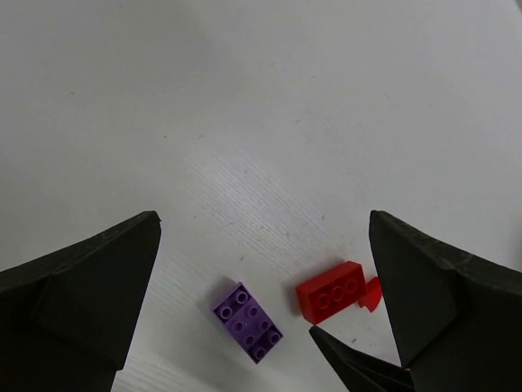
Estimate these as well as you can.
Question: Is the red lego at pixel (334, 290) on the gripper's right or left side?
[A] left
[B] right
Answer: [B]

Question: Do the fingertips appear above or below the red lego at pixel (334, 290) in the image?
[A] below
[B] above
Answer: [B]

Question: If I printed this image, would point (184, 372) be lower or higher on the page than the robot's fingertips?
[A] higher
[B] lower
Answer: [B]

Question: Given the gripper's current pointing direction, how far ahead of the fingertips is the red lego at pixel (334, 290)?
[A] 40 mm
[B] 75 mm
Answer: [A]

